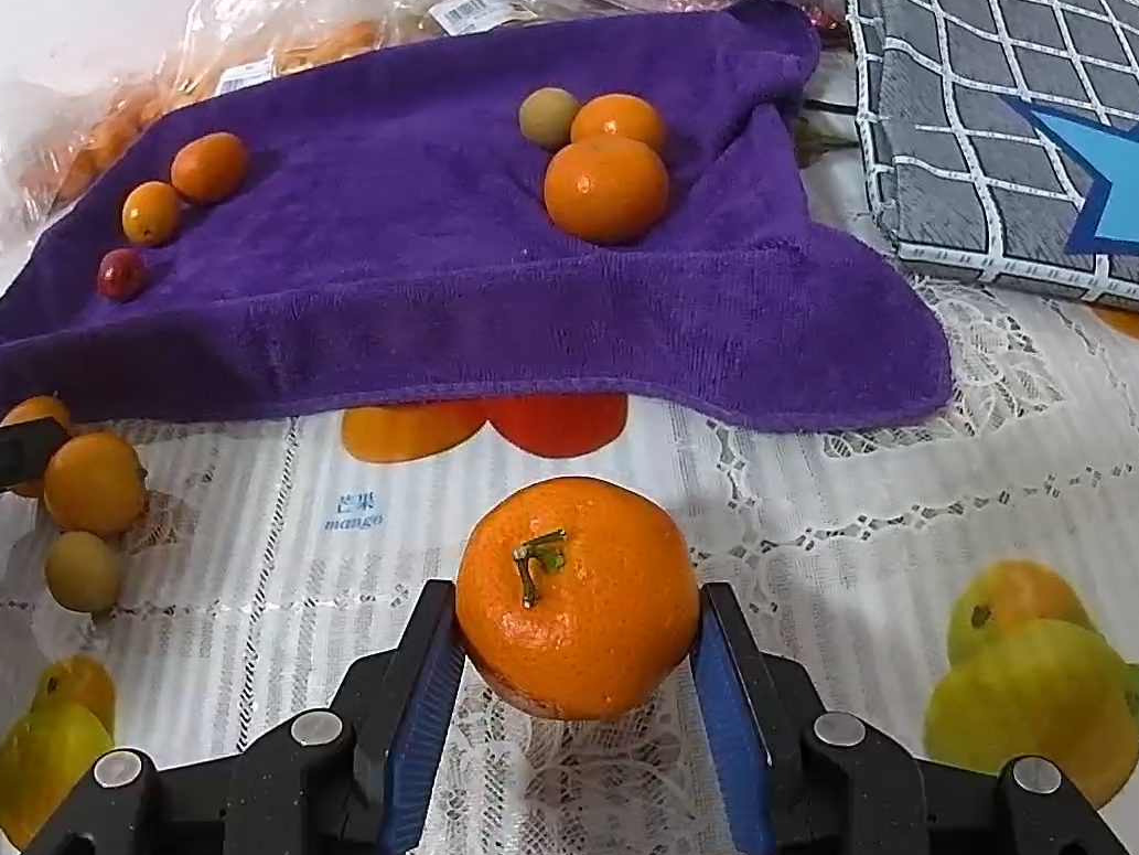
> Please state whether the smaller orange at x=212, y=166 is down or up from the large orange at x=573, y=589 in the image frame.
up
> From the camera's view, does the smaller orange at x=212, y=166 sit to the right or to the left of the large orange at x=573, y=589?
left
> Judging by the photo, is the smaller orange at x=212, y=166 more to the left or more to the right than the tangerine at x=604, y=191?
left
> Looking at the gripper camera image, is the large orange at x=573, y=589 wider than 5.9 centimeters?
No.
> With respect to the picture, does the large orange at x=573, y=589 head down or up to reach the tangerine?
up
> What depth direction, closer to the camera or farther from it, takes the large orange at x=573, y=589 to the smaller orange at x=212, y=166?
farther
> would the tangerine travel farther from the camera or closer to it on its way to the large orange at x=573, y=589?
closer
